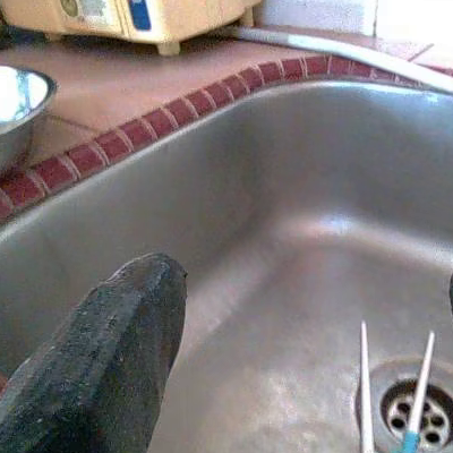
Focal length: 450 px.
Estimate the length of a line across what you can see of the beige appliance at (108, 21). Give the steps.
Actual size ≈ 22.8 cm
Endpoints: (6, 21), (251, 21)
Size in pixels = 251 - 6 = 245 px
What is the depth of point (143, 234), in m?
0.289
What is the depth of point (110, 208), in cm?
26.4
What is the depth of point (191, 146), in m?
0.304
